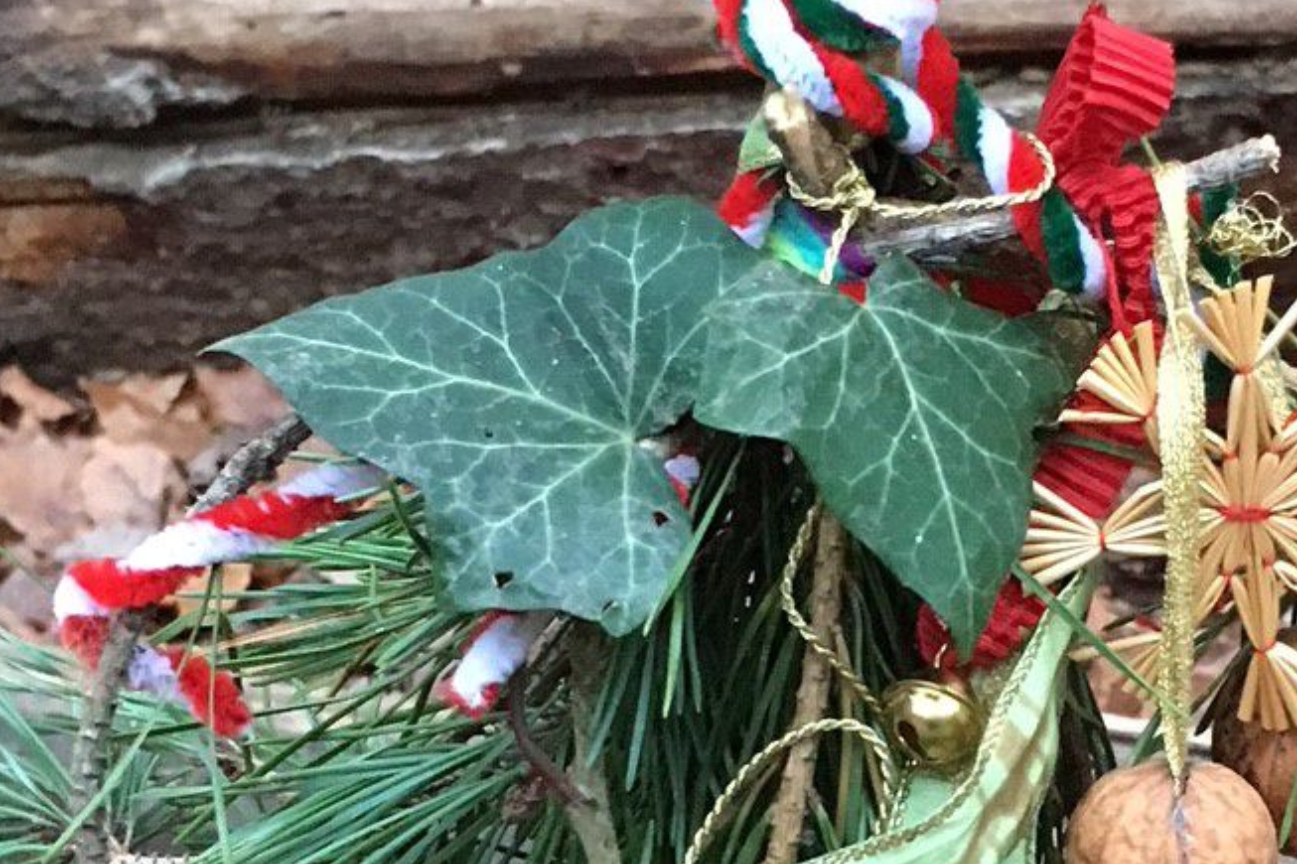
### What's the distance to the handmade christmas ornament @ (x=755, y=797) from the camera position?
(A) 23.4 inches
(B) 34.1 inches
(A)

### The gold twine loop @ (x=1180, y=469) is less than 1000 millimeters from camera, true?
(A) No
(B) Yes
(B)

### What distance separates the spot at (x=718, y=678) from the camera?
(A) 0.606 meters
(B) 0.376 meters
(A)

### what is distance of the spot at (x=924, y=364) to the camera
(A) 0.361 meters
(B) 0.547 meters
(B)

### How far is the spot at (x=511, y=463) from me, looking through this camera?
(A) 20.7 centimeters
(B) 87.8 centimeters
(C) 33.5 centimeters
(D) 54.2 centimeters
(D)

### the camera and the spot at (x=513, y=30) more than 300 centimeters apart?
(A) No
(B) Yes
(A)

